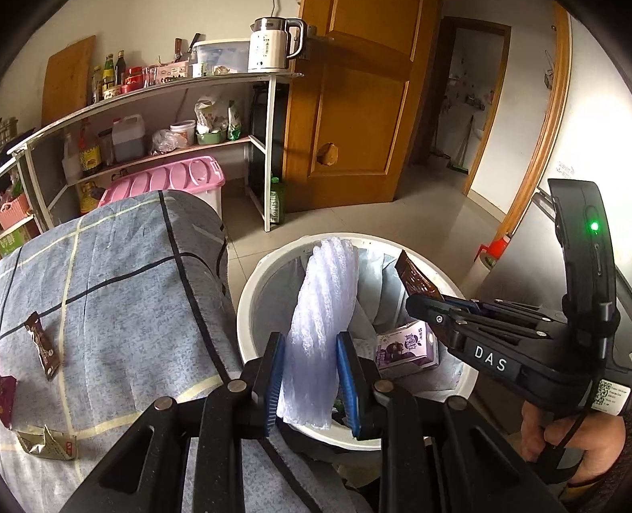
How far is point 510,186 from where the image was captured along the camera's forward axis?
1683 millimetres

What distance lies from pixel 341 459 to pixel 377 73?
1381mm

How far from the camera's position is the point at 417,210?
1592 mm

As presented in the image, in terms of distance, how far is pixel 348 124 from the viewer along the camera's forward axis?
1.099 metres

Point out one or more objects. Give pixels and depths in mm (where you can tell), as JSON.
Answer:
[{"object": "dark red packet", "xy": [4, 391]}, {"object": "bench", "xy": [126, 283], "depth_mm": 202}]

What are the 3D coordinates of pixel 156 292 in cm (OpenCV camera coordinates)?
(-15.4, 3.2, 19.9)

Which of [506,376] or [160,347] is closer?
[506,376]

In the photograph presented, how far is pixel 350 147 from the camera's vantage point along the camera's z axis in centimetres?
119.5

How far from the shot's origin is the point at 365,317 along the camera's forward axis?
35.0cm

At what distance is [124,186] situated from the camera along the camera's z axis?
0.782m

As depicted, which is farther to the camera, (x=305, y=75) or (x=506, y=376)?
(x=305, y=75)

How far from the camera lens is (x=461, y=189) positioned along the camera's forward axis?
225.5 cm

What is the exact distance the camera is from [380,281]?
0.319 metres

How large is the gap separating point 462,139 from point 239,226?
3.282 metres

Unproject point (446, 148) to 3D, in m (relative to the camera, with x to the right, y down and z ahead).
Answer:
(1.718, -1.459, 2.719)

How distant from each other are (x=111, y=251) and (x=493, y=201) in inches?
103.14

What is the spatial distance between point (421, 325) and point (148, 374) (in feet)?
0.902

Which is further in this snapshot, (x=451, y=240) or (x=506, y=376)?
(x=451, y=240)
